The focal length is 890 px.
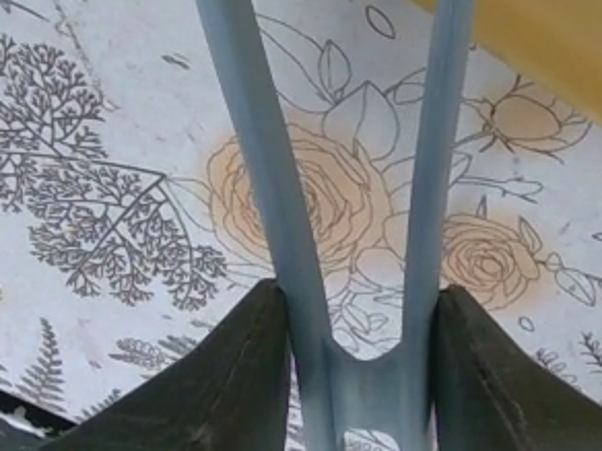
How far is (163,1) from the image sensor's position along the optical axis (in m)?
0.172

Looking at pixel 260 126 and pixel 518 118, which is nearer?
pixel 260 126

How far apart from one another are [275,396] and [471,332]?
0.026 meters

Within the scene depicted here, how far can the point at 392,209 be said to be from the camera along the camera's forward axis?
0.189 m

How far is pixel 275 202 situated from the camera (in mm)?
132

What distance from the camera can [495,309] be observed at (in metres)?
0.199

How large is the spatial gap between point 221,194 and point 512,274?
66mm

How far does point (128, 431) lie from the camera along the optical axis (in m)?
0.084

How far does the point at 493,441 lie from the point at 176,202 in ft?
0.435

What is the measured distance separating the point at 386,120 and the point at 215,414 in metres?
0.100

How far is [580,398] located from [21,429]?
0.693 ft

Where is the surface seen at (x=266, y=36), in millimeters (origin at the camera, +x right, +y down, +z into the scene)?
(-6, -36, 171)

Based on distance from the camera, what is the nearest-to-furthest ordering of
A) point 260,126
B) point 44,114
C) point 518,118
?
point 260,126, point 518,118, point 44,114

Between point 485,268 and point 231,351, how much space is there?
9.8 cm

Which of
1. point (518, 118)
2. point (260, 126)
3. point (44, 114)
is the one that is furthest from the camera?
point (44, 114)

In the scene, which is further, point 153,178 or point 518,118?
point 153,178

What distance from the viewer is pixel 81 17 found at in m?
0.178

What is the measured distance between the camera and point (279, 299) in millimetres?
131

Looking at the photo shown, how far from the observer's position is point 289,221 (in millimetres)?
133

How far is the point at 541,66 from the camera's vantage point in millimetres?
150

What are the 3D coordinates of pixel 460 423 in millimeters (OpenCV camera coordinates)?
(18, 22, 99)

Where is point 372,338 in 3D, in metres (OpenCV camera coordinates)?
(0.017, 0.027, 0.214)
